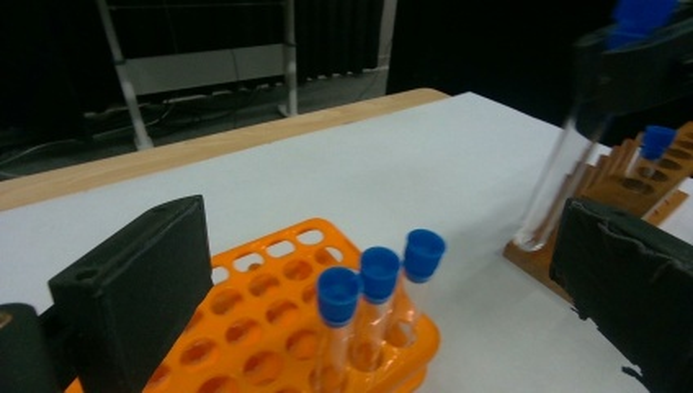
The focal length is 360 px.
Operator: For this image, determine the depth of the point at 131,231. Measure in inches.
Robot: 2.6 inches
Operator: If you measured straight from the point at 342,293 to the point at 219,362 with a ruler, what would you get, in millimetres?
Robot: 86 millimetres
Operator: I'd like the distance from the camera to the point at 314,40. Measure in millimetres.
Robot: 2267 millimetres
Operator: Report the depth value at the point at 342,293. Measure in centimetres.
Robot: 12.6 centimetres
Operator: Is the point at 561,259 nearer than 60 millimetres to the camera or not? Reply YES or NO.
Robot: NO
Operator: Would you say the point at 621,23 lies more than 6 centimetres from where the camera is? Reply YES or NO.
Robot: YES
